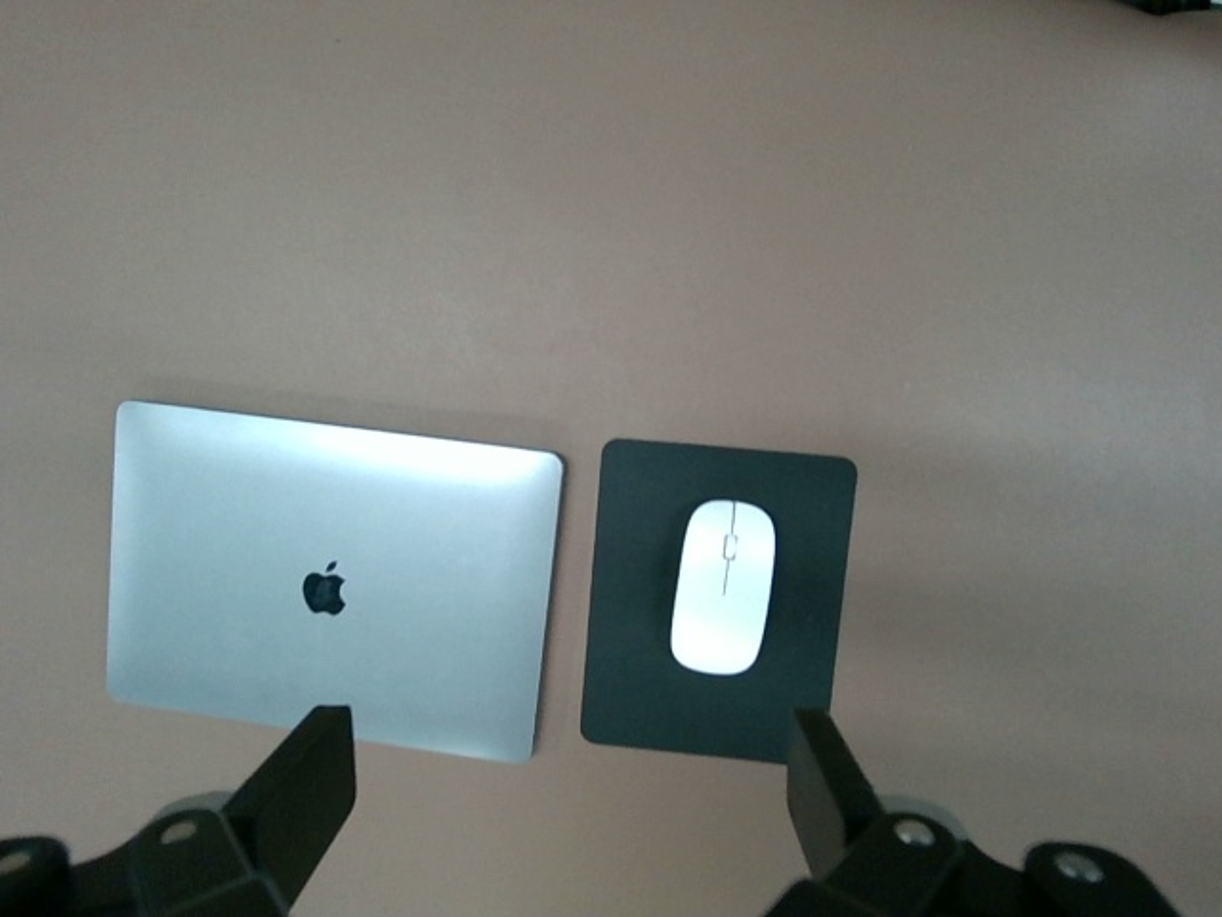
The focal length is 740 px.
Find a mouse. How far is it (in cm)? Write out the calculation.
Position in the image: (722, 591)
Edges: (711, 672), (737, 500)
Size in the image = √((737 − 711)² + (672 − 500)²) = 174 px
Real size ≈ 11.3 cm
Depth = focal length × real size ÷ size in the image = 740 × 11.3 ÷ 174 = 48.1 cm
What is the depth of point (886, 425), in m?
0.47
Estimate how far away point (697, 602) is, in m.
0.47
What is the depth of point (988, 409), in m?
0.47
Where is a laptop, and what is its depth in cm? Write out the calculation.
Position in the image: (302, 564)
Edges: (111, 554), (547, 608)
Size in the image = √((547 − 111)² + (608 − 554)²) = 439 px
Real size ≈ 30.5 cm
Depth = focal length × real size ÷ size in the image = 740 × 30.5 ÷ 439 = 51.4 cm
